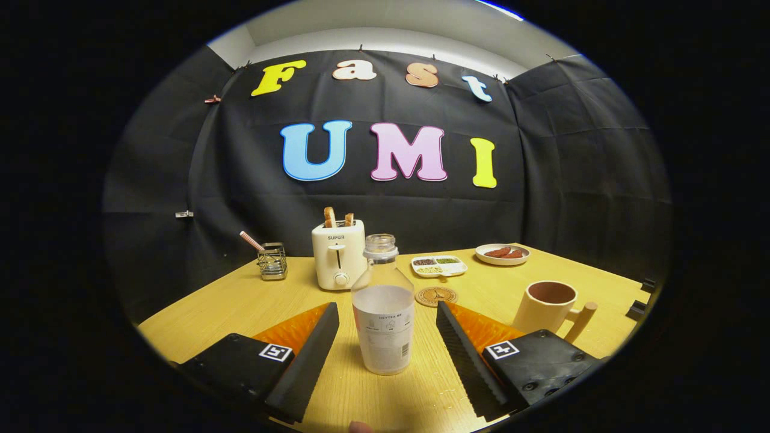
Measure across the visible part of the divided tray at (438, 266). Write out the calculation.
True size ~ 16.5 cm
Edges: (411, 267), (466, 264)
Apparent size = sqrt((466 - 411)**2 + (267 - 264)**2) = 55 px
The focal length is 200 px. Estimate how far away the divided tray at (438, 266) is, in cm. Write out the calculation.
Distance = focal length * true size / apparent size = 200 * 16.5 / 55 = 60.0 cm
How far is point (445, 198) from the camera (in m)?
0.849
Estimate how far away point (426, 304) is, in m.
0.379
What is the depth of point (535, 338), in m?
0.060
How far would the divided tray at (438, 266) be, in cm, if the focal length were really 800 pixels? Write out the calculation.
Distance = focal length * true size / apparent size = 800 * 16.5 / 55 = 240.0 cm
